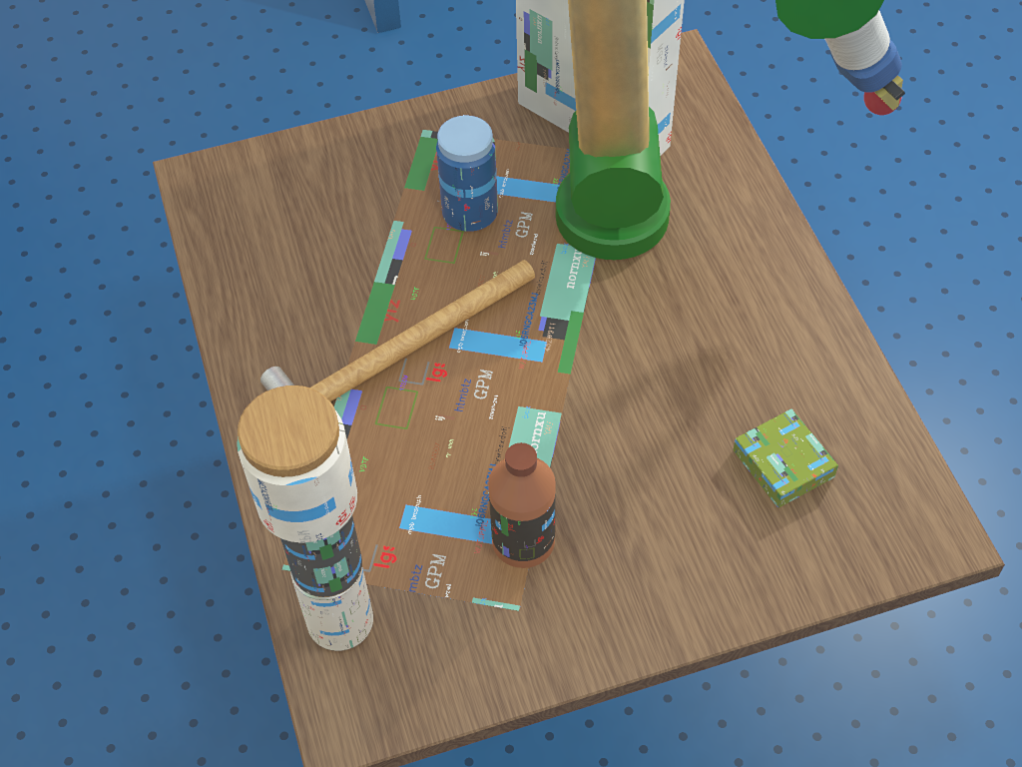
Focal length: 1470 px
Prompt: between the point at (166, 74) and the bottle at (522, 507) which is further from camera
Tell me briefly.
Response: The point at (166, 74), by depth.

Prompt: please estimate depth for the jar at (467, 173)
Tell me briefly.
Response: Looks like 1.66 m.

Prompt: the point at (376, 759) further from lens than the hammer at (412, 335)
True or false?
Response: false

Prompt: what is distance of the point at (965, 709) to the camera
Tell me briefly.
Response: 2.07 m from the camera.

